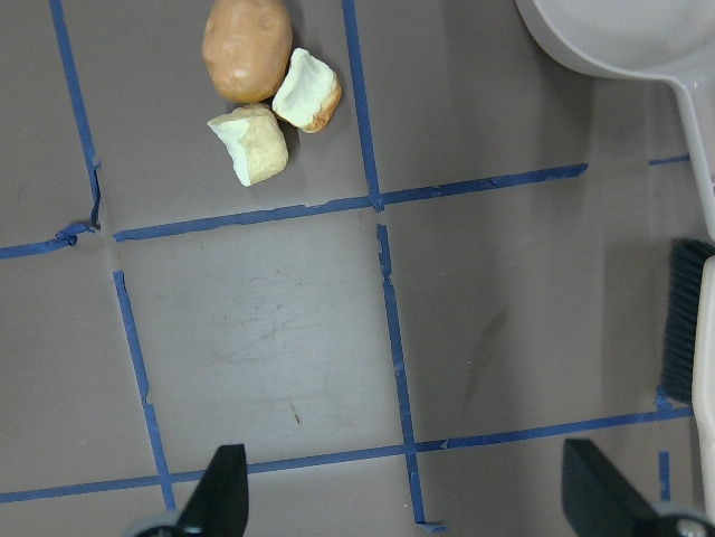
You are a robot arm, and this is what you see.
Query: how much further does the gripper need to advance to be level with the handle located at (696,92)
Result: The handle located at (696,92) is 24 cm ahead.
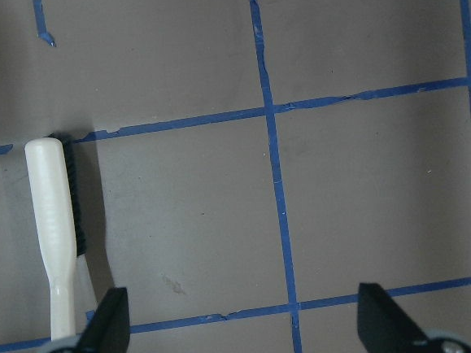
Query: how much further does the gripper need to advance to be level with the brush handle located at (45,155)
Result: The brush handle located at (45,155) is 23 cm ahead.
